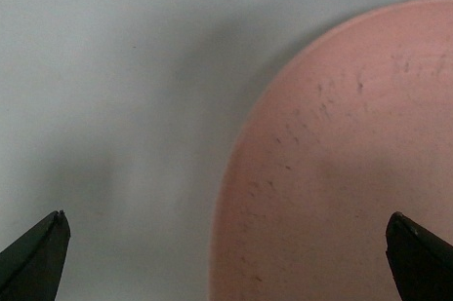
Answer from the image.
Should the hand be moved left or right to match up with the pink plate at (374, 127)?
Right.
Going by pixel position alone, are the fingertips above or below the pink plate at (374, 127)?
Below.
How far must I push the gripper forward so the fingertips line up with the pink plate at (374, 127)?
2.9 in.
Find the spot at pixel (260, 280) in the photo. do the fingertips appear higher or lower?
Higher.
